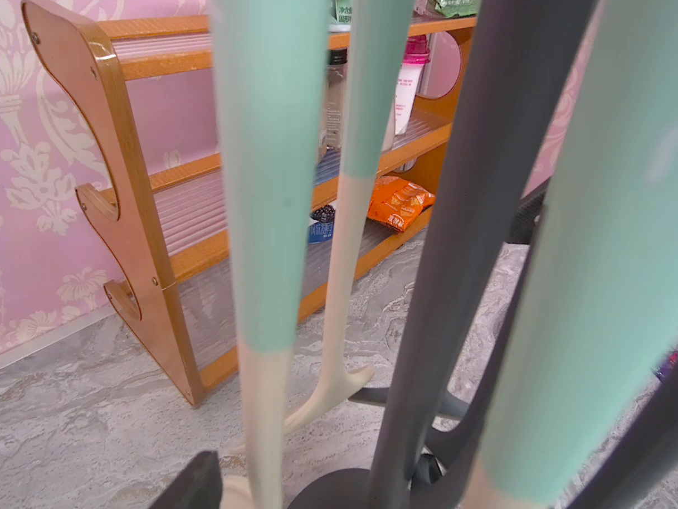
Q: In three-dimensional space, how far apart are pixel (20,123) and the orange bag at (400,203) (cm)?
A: 46 centimetres
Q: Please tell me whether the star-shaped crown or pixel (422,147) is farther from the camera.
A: I don't see any star-shaped crown in this image.
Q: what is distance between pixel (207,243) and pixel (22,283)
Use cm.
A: 25 centimetres
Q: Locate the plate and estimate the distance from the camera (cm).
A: I can't answer that: there isn't a plate in the photo.
